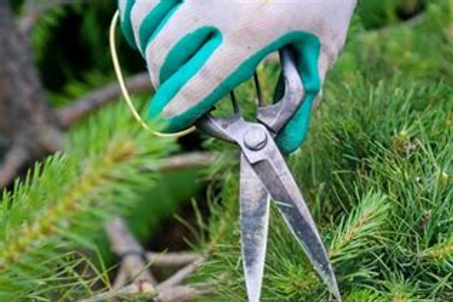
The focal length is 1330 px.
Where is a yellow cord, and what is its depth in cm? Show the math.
Position in the image: (125, 86)
Endpoints: (110, 22), (162, 136)
Apparent size = √((162 − 110)² + (136 − 22)²) = 125 px
Physical size ≈ 8.0 cm
Distance from the camera = focal length × physical size ÷ apparent size = 1330 × 8.0 ÷ 125 = 85.1 cm
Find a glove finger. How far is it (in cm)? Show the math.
Position in the image: (310, 88)
Endpoints: (290, 152), (313, 37)
Apparent size = √((313 − 290)² + (152 − 37)²) = 117 px
Physical size ≈ 7.0 cm
Distance from the camera = focal length × physical size ÷ apparent size = 1330 × 7.0 ÷ 117 = 79.6 cm
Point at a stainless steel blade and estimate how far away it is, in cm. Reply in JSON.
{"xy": [253, 232], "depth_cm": 77.7}
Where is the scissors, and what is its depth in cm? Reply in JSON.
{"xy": [269, 183], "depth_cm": 78.2}
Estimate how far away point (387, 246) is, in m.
0.813
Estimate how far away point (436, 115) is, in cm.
90.5
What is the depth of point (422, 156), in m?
0.853
